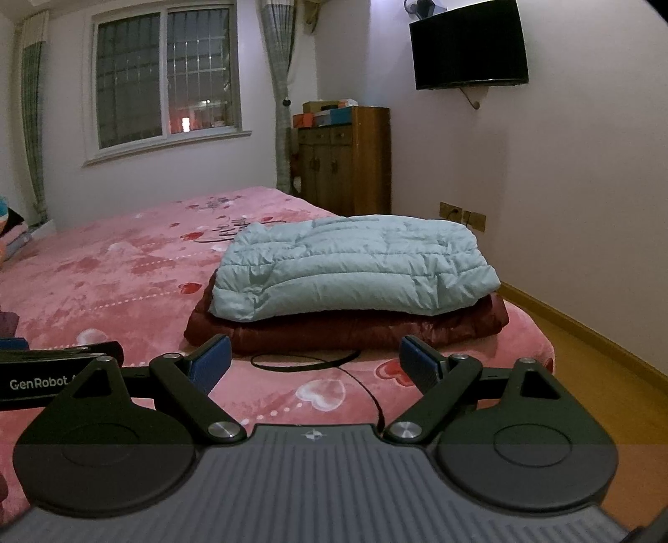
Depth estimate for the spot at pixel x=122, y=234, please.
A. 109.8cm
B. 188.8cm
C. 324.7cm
A. 109.8cm
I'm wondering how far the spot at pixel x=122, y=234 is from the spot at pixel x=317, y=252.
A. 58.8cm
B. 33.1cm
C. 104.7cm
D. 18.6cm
C. 104.7cm
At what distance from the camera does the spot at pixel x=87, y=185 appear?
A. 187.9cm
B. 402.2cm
A. 187.9cm
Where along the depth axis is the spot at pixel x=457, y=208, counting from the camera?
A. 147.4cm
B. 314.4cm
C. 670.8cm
A. 147.4cm
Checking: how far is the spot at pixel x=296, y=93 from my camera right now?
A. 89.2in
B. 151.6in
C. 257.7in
A. 89.2in
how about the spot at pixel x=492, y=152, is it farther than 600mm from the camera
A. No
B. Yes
B. Yes
